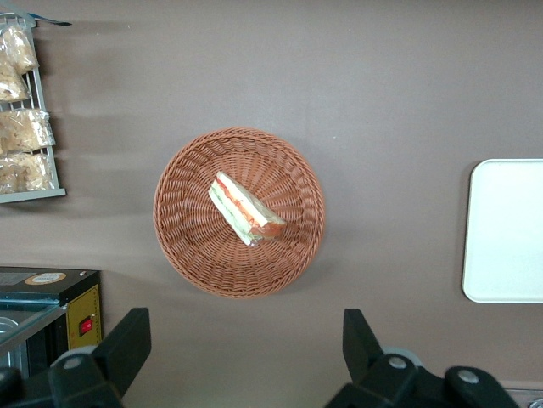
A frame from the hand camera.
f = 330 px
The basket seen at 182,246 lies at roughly 23.6 in from the camera.
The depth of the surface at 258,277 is 23.5 in.
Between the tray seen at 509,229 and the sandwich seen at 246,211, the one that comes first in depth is the sandwich.
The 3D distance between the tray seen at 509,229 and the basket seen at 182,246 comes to 23.5 in.
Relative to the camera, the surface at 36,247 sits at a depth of 25.1 in.
